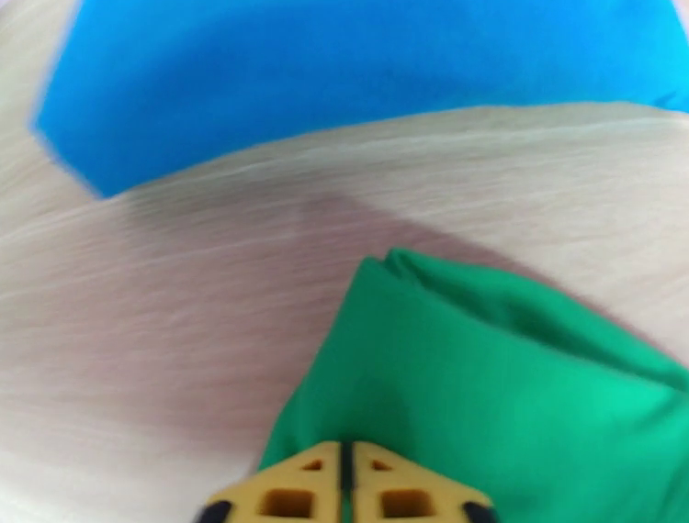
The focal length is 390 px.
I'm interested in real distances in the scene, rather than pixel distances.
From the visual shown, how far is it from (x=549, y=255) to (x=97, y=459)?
180 mm

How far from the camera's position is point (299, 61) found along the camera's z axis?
80mm

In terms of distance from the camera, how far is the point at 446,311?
0.105m

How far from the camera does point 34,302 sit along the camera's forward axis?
0.113 metres

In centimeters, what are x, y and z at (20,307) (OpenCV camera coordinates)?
(-13.4, 1.8, 11.3)

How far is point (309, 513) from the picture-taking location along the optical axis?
0.070 metres

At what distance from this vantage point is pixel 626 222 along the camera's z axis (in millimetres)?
117

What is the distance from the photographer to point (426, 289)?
11.0 cm

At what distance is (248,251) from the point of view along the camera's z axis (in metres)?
0.115

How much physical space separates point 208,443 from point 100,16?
13.4cm

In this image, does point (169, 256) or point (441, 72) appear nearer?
point (441, 72)

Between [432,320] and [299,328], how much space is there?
0.039 m

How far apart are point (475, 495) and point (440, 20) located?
0.105 m

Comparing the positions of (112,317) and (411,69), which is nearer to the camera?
(411,69)

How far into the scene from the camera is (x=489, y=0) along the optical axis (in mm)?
74

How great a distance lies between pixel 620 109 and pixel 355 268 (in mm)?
135

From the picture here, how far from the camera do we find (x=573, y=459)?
4.17 inches

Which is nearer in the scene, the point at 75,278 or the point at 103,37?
the point at 103,37

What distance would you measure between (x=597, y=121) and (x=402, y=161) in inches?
3.43

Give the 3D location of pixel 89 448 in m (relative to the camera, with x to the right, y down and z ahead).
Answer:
(-0.098, 0.071, 0.108)

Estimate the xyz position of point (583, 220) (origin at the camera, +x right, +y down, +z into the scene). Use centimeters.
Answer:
(8.5, -1.5, 11.7)
